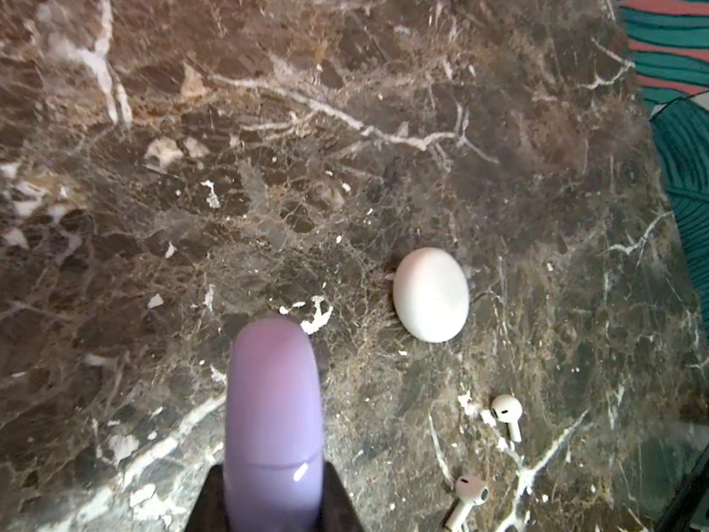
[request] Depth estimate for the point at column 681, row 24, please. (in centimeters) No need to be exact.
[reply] 60 cm.
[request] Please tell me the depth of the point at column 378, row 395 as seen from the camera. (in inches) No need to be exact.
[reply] 8 in.
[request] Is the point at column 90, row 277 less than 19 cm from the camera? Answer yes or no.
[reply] Yes.
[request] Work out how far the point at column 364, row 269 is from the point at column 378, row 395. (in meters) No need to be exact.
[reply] 0.06 m.
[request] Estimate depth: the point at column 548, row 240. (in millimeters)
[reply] 355 mm.
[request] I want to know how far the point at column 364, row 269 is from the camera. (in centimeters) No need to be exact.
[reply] 22 cm.
